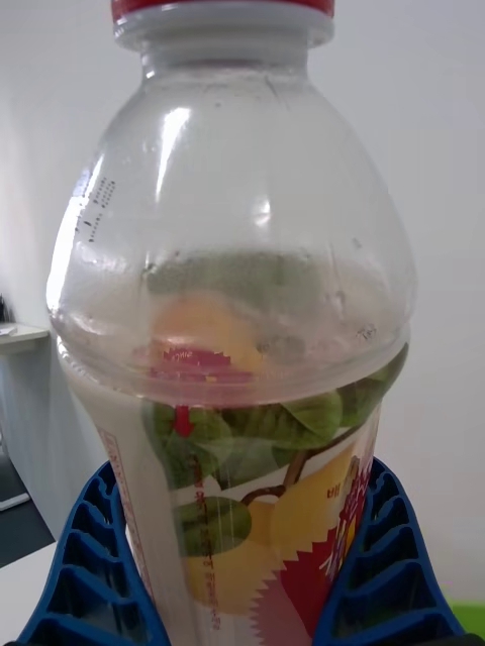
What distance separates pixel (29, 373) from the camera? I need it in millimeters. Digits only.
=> 1640
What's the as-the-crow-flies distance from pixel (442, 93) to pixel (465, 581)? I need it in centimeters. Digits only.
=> 40.4
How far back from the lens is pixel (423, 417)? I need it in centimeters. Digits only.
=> 34.8
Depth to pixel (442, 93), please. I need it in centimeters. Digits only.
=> 30.0
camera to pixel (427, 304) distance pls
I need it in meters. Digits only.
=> 0.331
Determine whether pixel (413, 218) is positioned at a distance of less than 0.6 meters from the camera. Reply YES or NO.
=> YES
